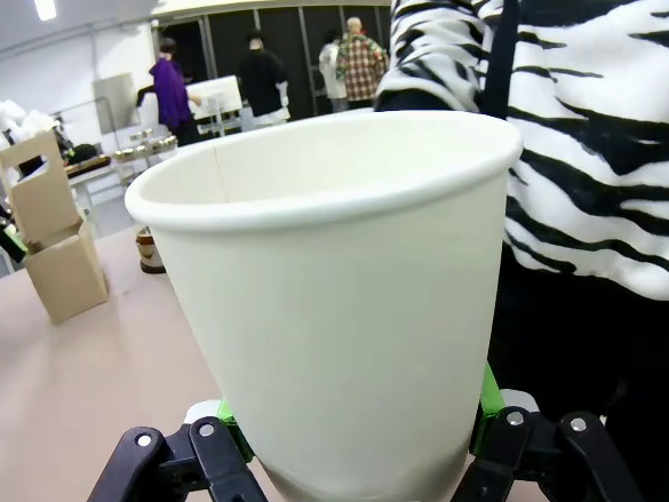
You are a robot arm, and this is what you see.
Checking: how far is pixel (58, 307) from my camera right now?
42.7 cm.

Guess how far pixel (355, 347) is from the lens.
7.0 cm.

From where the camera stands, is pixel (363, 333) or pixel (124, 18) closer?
Pixel (363, 333).

